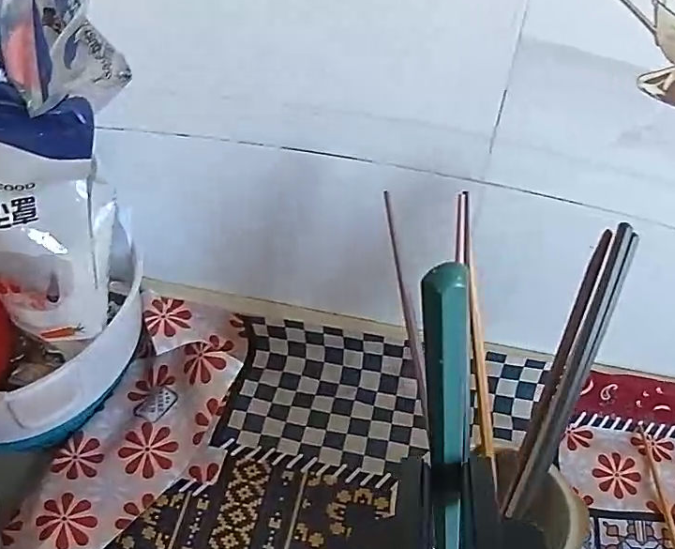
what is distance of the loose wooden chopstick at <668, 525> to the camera 33.4 centimetres
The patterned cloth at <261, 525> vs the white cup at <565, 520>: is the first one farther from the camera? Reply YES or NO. YES
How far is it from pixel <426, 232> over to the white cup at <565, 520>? 20.1 centimetres
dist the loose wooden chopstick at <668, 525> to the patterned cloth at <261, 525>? 28.7 centimetres
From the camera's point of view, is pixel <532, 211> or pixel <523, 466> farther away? pixel <532, 211>
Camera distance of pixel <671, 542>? 32.4 centimetres
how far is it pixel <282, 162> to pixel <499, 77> 14.5 centimetres
